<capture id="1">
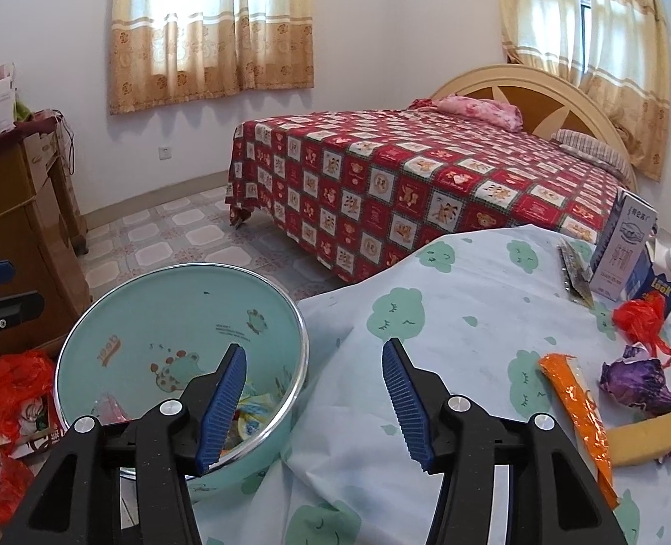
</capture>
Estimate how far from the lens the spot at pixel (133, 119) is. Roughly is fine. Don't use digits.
one thousand four hundred fifty-three millimetres

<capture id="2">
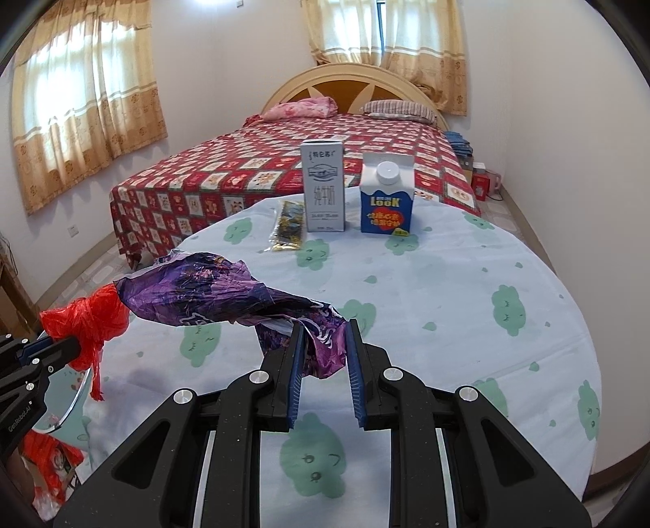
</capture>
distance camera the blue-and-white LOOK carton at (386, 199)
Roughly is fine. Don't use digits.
three hundred nineteen millimetres

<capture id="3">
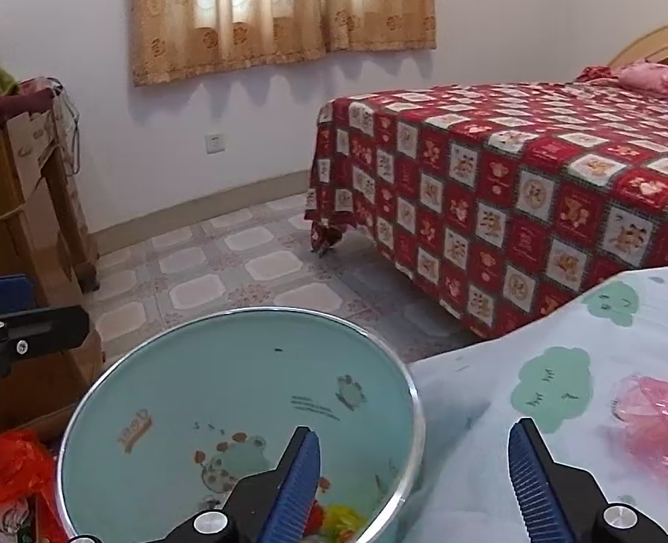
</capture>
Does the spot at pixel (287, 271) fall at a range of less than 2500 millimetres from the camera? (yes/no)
yes

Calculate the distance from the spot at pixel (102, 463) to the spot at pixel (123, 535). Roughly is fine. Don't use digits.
forty-nine millimetres

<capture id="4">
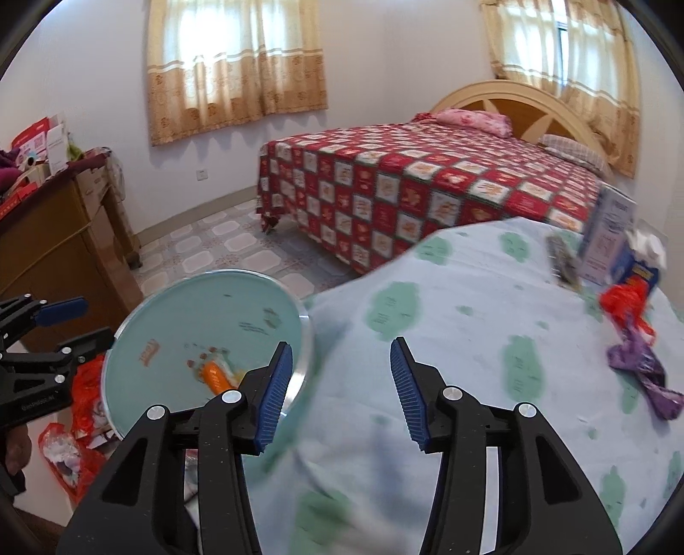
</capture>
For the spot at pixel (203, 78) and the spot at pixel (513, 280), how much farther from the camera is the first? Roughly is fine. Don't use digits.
one thousand thirty-eight millimetres

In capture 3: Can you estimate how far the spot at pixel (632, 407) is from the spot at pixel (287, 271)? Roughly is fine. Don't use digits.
one thousand five hundred one millimetres

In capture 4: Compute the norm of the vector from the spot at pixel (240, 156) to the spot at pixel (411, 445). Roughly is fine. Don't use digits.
two thousand two hundred fifty millimetres

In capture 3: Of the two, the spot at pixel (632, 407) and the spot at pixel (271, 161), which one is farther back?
the spot at pixel (271, 161)

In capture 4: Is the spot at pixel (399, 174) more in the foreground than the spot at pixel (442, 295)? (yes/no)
no

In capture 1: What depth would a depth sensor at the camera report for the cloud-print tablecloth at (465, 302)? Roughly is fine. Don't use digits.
two hundred fifty-two millimetres

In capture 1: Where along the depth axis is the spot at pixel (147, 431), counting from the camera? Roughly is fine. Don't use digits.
fifty-nine millimetres

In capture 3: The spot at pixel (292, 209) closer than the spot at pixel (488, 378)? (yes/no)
no

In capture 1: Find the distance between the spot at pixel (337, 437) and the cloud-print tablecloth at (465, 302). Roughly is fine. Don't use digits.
one hundred sixty-three millimetres

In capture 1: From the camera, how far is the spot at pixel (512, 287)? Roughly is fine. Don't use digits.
two hundred seventy-four millimetres

